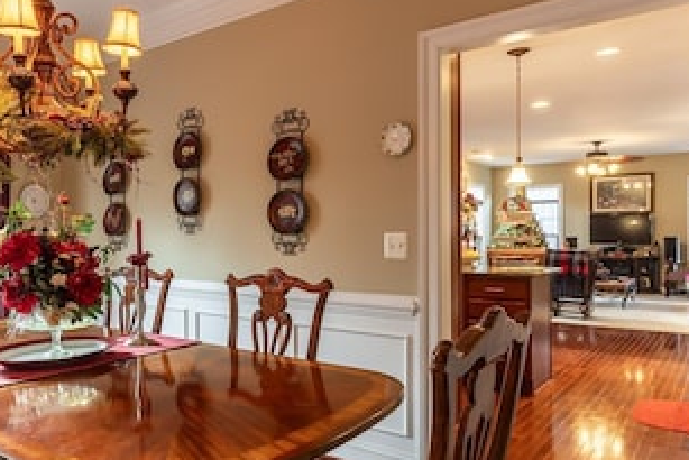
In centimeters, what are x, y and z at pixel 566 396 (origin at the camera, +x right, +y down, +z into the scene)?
(150, 120, 472)

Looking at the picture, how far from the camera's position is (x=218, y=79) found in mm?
3547

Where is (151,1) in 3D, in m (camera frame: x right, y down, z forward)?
(-1.22, -1.43, 3.51)

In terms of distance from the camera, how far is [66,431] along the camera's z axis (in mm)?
1227

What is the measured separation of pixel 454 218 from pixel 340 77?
93 cm

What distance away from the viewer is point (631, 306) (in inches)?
412

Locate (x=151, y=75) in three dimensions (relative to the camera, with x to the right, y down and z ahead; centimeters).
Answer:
(-133, -106, 383)

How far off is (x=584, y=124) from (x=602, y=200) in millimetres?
4330

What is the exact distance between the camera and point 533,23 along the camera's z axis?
2685 millimetres

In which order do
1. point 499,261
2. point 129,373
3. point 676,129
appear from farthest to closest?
point 676,129
point 499,261
point 129,373

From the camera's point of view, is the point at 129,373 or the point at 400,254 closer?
the point at 129,373

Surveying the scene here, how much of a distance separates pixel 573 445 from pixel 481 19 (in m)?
2.37

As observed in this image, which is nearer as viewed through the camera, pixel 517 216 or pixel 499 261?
pixel 499 261

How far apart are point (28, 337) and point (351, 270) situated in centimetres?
163

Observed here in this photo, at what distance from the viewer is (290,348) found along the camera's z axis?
3.28m

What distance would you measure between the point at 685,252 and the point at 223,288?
1039 centimetres

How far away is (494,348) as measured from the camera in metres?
1.16

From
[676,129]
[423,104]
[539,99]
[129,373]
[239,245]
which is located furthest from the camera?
[676,129]

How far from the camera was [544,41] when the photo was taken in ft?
15.9

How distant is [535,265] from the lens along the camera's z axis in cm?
553

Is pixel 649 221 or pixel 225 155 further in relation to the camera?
pixel 649 221

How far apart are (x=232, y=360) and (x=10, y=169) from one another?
3.33ft

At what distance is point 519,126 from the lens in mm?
8348
